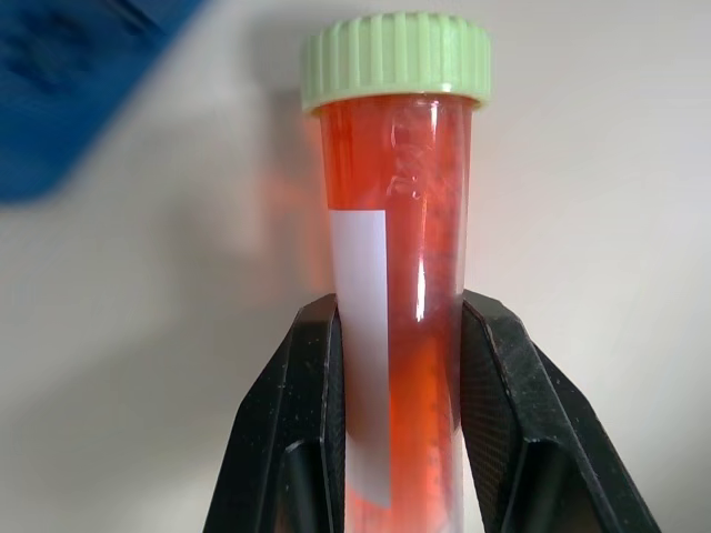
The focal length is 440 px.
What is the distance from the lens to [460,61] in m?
0.07

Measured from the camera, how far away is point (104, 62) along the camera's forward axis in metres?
0.09

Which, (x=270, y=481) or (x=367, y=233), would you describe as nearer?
(x=270, y=481)

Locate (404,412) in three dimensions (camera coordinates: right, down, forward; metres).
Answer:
(0.009, 0.027, 0.082)

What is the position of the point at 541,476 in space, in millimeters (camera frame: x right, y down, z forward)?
(25, 29, 59)

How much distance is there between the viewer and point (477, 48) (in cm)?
7.3

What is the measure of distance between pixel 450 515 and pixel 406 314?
0.05 meters

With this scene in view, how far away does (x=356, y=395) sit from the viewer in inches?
3.32

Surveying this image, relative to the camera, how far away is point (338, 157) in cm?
7.8

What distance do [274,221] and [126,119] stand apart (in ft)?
0.14

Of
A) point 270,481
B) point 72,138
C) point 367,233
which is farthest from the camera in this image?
point 72,138

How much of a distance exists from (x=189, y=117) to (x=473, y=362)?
0.279ft

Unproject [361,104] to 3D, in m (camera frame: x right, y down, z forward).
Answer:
(0.001, -0.027, 0.073)

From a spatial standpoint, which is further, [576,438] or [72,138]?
[72,138]

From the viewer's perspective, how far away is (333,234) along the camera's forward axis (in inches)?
3.23

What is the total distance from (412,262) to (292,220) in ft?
0.14

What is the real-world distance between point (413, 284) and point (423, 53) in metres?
0.04

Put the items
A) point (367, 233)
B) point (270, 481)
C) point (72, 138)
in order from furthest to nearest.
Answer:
point (72, 138)
point (367, 233)
point (270, 481)

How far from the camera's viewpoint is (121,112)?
0.10m

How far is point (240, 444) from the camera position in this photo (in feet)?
0.20

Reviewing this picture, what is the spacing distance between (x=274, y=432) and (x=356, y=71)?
5.6 cm

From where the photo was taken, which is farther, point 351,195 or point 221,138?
point 221,138

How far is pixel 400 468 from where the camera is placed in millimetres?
84
